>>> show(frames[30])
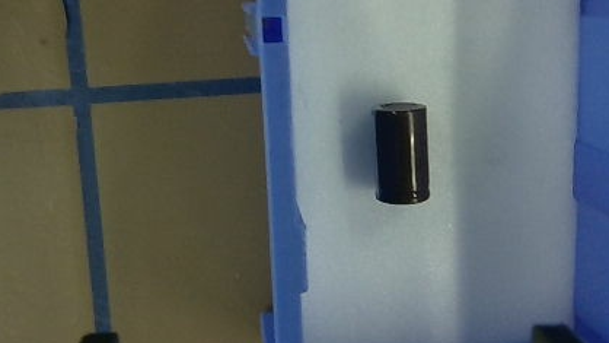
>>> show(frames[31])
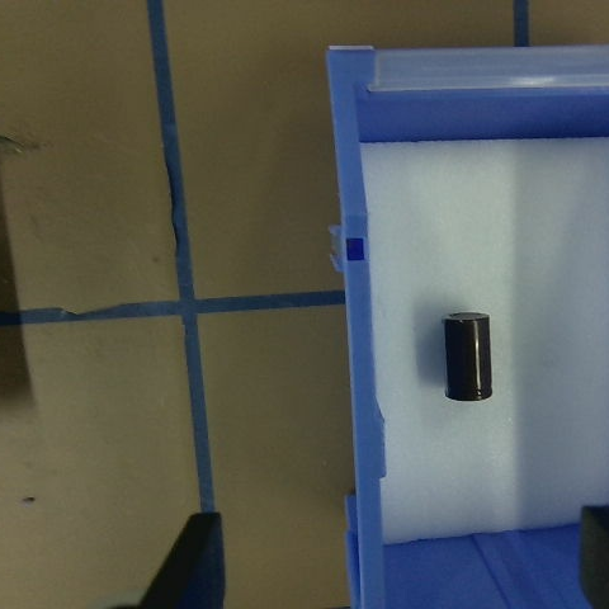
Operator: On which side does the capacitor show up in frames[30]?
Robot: right
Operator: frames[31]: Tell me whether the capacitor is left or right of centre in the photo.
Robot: right
